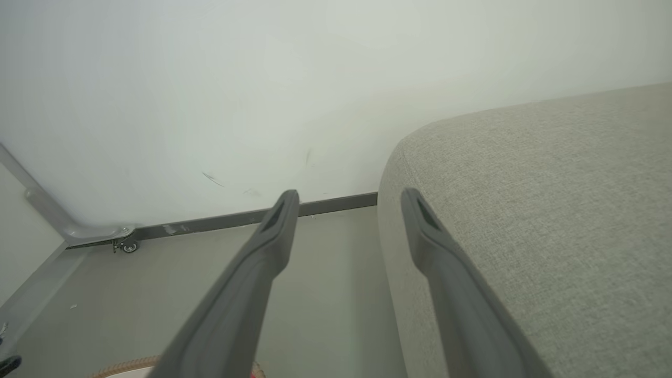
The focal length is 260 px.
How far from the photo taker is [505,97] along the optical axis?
579 millimetres

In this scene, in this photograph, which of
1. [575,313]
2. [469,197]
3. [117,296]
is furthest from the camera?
[117,296]

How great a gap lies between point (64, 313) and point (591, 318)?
1025mm

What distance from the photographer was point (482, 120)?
324 mm

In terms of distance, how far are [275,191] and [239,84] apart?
27.9 cm

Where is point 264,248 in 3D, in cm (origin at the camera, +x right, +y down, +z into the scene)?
(-2.3, 1.2, 8.3)

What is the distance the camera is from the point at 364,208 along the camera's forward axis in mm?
790

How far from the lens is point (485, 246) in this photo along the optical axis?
0.659 ft

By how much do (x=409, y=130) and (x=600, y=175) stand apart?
1.504ft

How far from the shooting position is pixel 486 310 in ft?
0.21

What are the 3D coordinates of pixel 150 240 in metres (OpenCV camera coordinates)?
(-0.602, 0.100, 0.824)

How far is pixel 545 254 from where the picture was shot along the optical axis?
17.5 centimetres

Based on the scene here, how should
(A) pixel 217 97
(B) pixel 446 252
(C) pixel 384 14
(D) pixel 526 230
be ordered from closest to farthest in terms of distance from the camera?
1. (B) pixel 446 252
2. (D) pixel 526 230
3. (C) pixel 384 14
4. (A) pixel 217 97

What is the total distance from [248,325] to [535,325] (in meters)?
0.17

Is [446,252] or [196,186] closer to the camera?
[446,252]

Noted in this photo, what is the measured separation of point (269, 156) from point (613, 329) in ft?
2.16

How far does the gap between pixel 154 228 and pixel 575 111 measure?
1005 mm

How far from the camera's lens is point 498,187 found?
229mm

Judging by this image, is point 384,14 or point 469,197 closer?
point 469,197

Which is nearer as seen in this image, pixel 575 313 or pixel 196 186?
pixel 575 313

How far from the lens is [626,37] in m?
0.48

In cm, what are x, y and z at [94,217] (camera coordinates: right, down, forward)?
(-75.0, 2.5, 77.7)

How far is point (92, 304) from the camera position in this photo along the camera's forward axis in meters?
0.66
